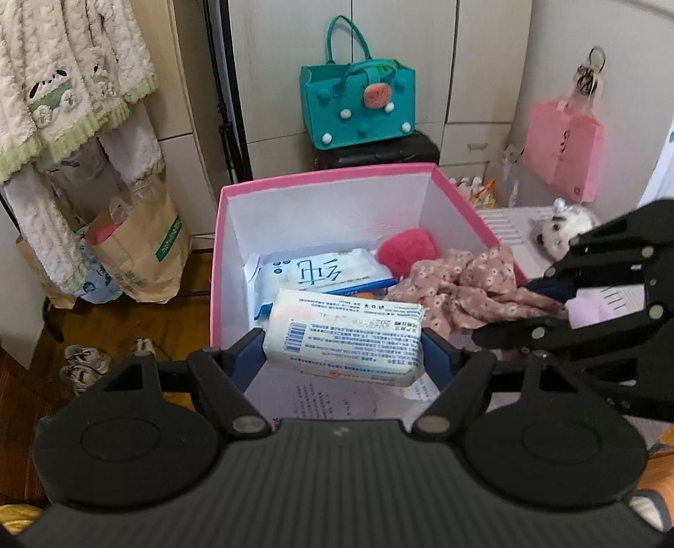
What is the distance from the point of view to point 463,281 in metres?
0.175

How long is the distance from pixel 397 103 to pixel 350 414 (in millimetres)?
768

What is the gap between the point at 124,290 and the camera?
0.840m

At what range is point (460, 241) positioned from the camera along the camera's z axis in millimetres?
266

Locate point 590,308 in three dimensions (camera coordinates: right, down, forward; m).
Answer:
(0.279, 0.054, 0.263)

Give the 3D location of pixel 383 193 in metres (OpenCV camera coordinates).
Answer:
(0.044, -0.064, 0.301)

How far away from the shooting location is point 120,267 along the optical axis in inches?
29.85

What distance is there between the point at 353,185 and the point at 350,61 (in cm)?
72.4

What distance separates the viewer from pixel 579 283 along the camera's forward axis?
0.137 meters

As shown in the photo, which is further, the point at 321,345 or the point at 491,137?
the point at 491,137

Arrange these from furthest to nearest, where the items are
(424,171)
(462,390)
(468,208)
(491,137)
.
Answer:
(491,137) > (424,171) > (468,208) > (462,390)

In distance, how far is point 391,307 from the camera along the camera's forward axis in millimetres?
155

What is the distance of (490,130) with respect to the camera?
3.568 ft

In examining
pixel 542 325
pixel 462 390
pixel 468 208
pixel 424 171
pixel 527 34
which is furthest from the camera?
pixel 527 34

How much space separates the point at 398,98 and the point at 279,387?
762 millimetres

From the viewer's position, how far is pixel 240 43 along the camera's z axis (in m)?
0.680

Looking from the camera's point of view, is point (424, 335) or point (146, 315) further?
point (146, 315)

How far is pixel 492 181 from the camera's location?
1157 mm

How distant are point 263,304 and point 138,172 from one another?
88.6 centimetres

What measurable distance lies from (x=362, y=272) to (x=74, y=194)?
4.109 ft

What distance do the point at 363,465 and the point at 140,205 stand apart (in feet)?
3.149

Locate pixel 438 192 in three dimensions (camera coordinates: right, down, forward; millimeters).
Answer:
(95, -65, 287)

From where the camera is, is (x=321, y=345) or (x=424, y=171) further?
(x=424, y=171)
